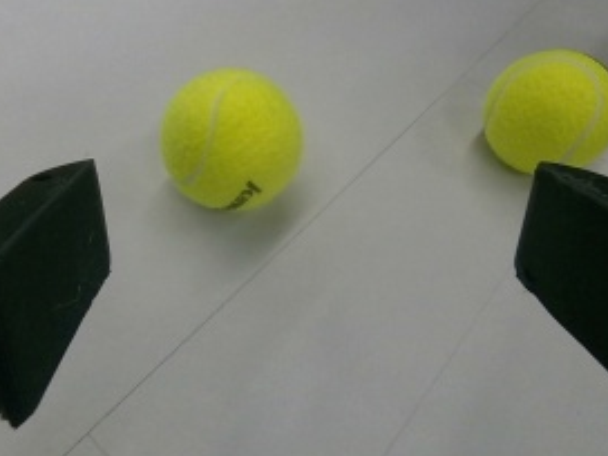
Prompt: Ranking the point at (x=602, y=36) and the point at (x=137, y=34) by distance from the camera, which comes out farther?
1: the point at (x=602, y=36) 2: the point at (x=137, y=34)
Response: 1

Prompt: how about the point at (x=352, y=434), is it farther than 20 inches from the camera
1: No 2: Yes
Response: 1

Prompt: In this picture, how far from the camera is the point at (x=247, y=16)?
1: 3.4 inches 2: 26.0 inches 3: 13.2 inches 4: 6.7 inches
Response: 3

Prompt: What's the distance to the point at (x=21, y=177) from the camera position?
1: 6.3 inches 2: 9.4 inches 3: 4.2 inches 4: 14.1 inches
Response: 2

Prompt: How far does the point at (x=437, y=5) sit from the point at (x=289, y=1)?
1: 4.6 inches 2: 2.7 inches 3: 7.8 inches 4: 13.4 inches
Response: 1

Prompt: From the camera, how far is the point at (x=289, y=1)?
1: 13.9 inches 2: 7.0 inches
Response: 1

